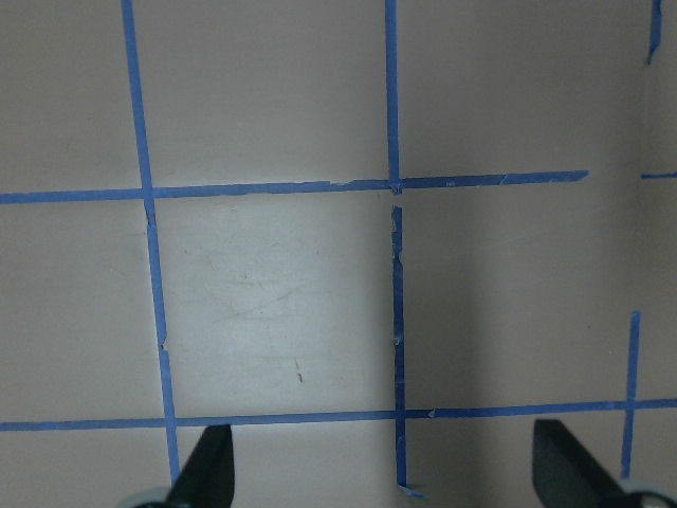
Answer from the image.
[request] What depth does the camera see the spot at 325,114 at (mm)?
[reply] 460 mm
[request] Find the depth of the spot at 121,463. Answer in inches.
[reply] 20.6 in
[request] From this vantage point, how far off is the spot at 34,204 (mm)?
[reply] 474 mm
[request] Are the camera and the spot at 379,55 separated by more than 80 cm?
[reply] no
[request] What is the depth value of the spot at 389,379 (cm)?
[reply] 50.7 cm
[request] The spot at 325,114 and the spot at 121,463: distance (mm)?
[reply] 423 mm
